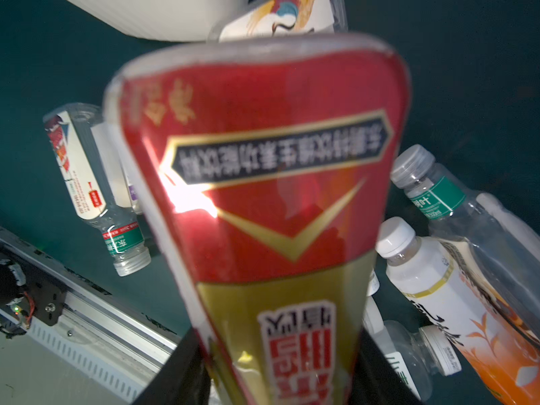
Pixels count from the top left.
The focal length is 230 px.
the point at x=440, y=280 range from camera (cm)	21.2
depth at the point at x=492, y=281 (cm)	21.4
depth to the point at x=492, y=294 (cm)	21.8
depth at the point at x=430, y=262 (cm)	21.5
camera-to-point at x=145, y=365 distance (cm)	35.6
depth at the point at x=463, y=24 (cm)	23.1
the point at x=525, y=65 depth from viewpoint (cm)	22.7
